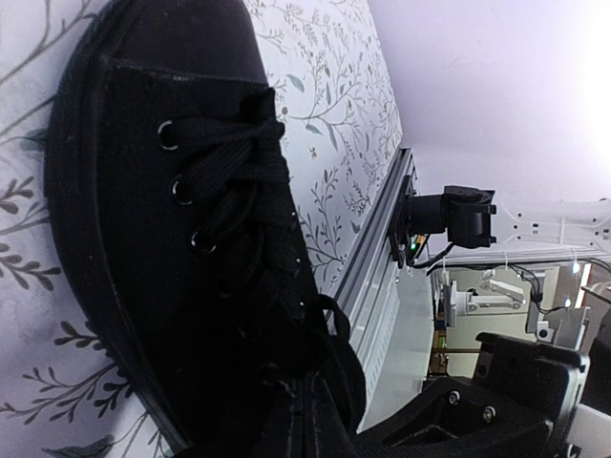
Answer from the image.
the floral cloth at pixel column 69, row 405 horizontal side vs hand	left
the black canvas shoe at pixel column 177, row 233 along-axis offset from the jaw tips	1.5 cm
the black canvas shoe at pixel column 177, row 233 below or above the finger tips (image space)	above
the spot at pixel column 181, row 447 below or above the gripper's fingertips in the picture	below
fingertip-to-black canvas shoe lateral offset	left: 3.6 cm
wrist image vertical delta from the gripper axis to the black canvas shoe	up: 4.7 cm
